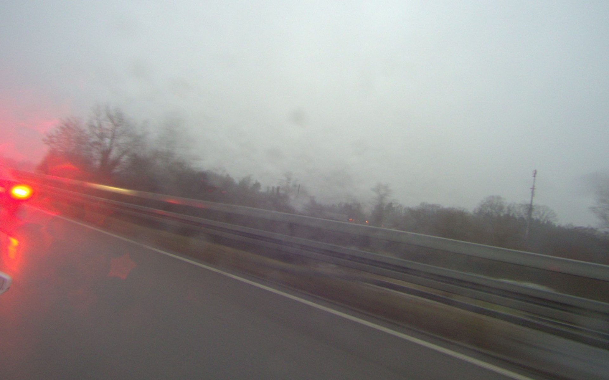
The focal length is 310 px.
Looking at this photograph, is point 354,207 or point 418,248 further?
point 354,207

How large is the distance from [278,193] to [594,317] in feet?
132

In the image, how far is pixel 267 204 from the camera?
11402 millimetres

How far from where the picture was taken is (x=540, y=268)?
4.08 meters

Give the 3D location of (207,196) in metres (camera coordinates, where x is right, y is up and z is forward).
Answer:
(-4.03, 0.07, 12.78)

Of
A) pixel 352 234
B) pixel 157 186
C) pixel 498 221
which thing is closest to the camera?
pixel 352 234

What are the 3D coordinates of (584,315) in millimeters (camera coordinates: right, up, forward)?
(27493, -11131, 30893)

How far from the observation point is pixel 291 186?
34.1 feet

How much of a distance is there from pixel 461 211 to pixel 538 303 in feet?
66.3

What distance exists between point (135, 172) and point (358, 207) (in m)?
13.6

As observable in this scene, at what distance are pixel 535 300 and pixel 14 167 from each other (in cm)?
5820

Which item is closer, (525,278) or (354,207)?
(525,278)

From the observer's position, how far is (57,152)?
2646cm

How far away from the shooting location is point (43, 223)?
26.7 feet

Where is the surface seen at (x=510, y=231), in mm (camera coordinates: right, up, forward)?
(17955, -2779, 27426)

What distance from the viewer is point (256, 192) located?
11041 mm

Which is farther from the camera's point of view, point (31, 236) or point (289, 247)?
point (31, 236)

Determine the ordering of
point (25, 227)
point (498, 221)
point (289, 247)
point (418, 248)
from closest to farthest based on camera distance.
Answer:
point (418, 248) < point (289, 247) < point (25, 227) < point (498, 221)

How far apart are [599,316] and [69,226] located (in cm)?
4247

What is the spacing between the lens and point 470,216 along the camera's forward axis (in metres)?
38.0

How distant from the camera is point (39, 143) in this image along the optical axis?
7.08m

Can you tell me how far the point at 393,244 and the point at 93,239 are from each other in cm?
656

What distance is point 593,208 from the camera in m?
45.4
